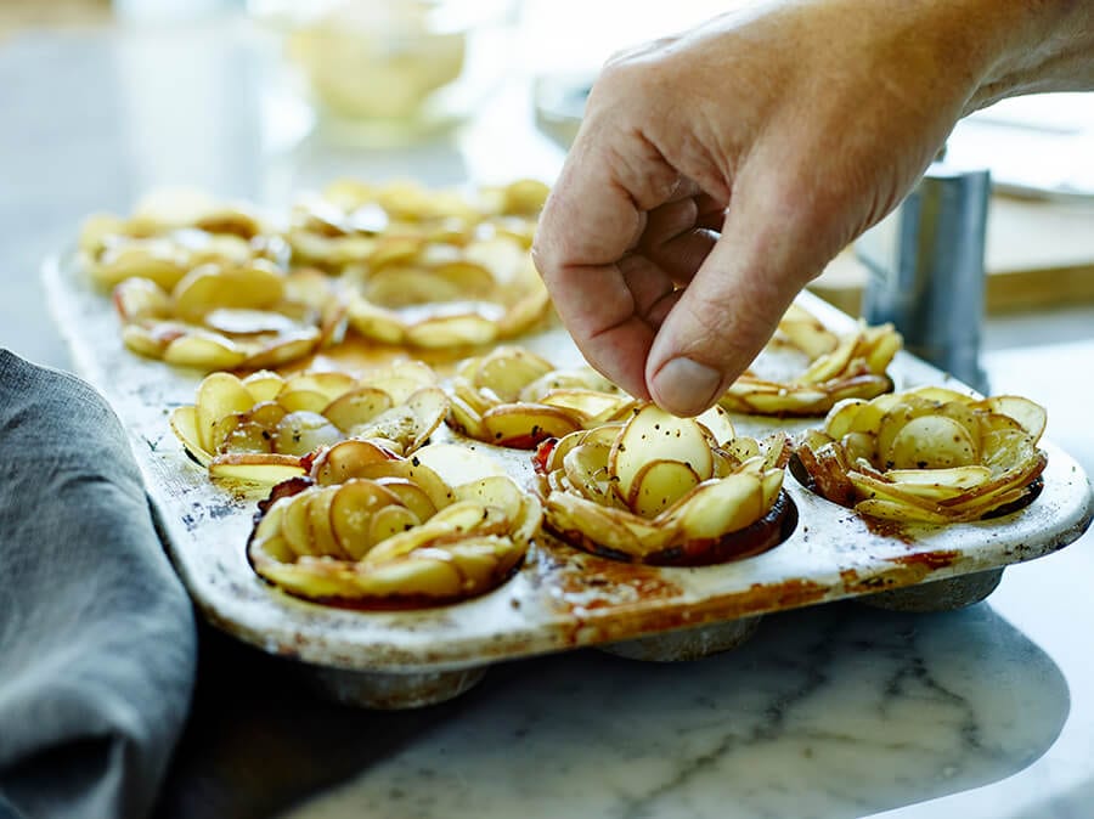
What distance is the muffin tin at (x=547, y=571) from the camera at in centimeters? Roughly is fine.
approx. 59 centimeters
